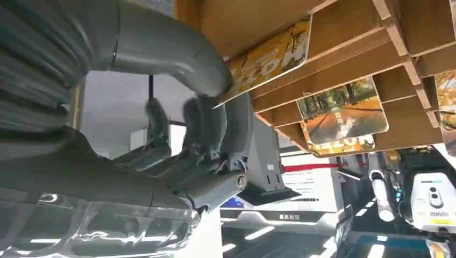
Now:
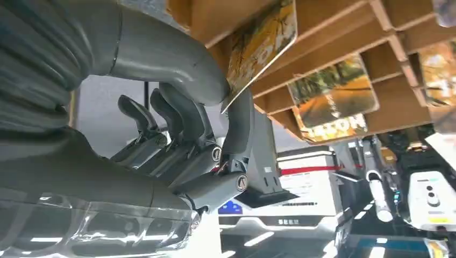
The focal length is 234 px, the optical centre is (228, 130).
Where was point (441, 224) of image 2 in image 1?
[443, 225]
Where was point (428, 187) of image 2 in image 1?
[431, 189]
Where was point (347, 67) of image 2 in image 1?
[358, 87]
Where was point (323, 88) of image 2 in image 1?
[333, 105]
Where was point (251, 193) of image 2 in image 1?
[253, 189]
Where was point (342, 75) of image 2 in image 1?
[353, 94]
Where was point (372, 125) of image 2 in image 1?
[380, 142]
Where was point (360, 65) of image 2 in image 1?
[372, 86]
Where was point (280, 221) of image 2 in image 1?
[281, 216]
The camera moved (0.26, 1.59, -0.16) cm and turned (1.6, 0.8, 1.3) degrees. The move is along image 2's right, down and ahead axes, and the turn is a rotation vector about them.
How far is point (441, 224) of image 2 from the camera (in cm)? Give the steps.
Match in image 1: (443, 225)
Lens distortion: small
Without the rotation = (443, 225) rotated by (-1.6, -0.8, -1.3) degrees = (442, 227)
Parallax in y = 227 - 224 = 3 px, too small to triangulate
Depth by eye: about 146.5 cm
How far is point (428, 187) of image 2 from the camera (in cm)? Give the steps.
Match in image 1: (431, 189)
Lens distortion: small
Without the rotation = (431, 189) rotated by (-1.6, -0.8, -1.3) degrees = (428, 191)
Parallax in y = 191 - 187 = 4 px, too small to triangulate
Depth by eye: about 148.1 cm
